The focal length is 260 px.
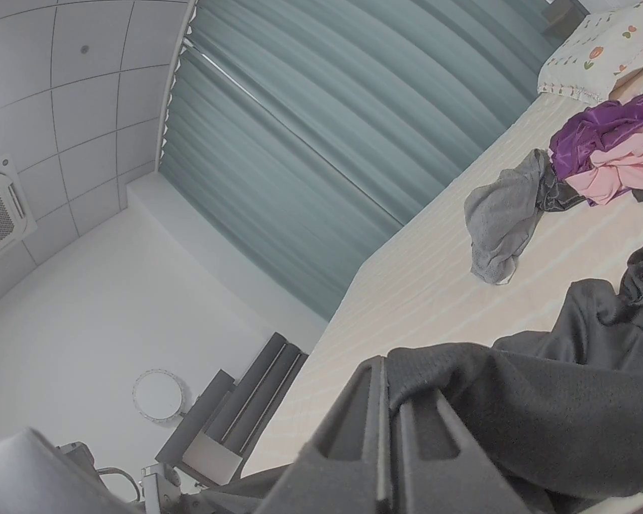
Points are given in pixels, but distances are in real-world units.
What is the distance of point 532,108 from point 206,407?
3035 millimetres

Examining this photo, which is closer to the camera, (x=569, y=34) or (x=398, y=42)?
(x=569, y=34)

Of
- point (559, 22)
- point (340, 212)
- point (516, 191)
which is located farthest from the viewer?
point (340, 212)

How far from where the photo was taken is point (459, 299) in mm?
501

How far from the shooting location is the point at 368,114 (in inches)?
59.37

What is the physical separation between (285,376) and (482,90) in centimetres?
286.6

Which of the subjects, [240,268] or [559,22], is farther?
[240,268]

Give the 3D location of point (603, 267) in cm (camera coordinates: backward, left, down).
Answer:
(-21.3, -35.8, 2.6)

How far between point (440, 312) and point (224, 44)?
2.365m

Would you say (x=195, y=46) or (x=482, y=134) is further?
(x=195, y=46)

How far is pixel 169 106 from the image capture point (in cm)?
232.7

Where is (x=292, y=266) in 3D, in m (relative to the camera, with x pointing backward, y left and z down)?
(-2.728, 0.295, 0.100)

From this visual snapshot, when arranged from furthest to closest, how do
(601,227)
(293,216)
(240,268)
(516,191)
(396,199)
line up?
(240,268) > (293,216) > (396,199) > (516,191) > (601,227)

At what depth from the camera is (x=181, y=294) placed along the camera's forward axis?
9.203 feet

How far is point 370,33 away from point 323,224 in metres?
1.469

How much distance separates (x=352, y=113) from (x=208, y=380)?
8.928ft

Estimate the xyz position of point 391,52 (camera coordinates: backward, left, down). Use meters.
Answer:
(-1.210, -0.360, -1.197)

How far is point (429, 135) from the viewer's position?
1.397 meters

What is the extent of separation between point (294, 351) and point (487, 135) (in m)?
2.590

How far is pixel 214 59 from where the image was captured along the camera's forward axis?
1.774 metres

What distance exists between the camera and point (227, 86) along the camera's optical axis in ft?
6.135

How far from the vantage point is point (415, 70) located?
3.968 ft

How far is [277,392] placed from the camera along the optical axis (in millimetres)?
2447
